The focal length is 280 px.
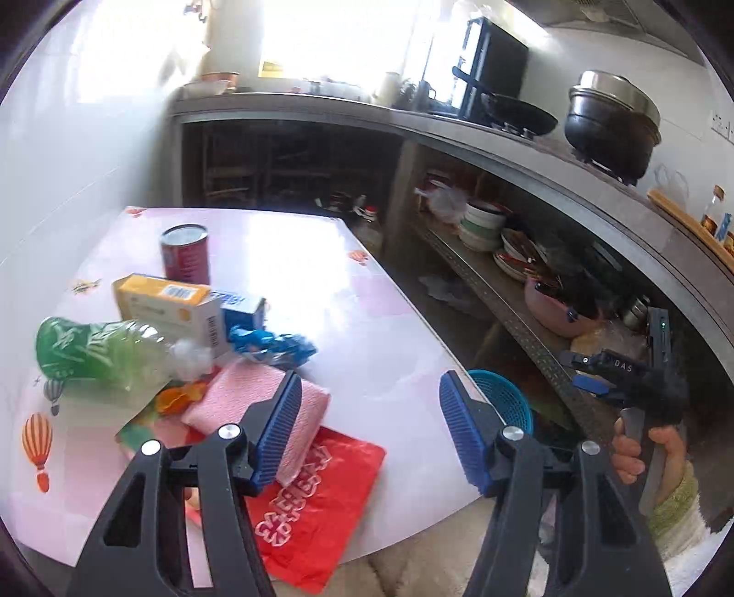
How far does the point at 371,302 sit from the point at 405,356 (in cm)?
10.2

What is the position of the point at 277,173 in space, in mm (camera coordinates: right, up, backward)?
(-485, 729, -1332)

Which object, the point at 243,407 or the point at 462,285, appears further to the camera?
the point at 462,285

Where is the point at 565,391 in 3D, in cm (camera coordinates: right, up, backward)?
(45.6, -18.9, -51.4)

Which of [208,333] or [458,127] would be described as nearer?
[208,333]

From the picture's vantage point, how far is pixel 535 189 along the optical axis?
0.518m

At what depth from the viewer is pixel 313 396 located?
0.218 m

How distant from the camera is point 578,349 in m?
0.547

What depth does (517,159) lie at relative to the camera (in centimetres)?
50.1

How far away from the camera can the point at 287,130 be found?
3.434 feet

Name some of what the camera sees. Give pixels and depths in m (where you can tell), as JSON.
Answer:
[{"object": "table", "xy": [367, 321], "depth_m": 0.363}, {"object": "green bottle", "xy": [97, 354]}]

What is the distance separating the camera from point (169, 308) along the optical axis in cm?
22.3

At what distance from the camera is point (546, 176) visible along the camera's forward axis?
0.442 m

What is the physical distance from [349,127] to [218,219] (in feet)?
3.472

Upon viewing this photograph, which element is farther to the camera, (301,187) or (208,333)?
(301,187)

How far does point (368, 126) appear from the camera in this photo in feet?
3.436

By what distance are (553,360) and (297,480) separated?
0.615 m

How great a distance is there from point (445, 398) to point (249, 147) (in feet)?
5.319
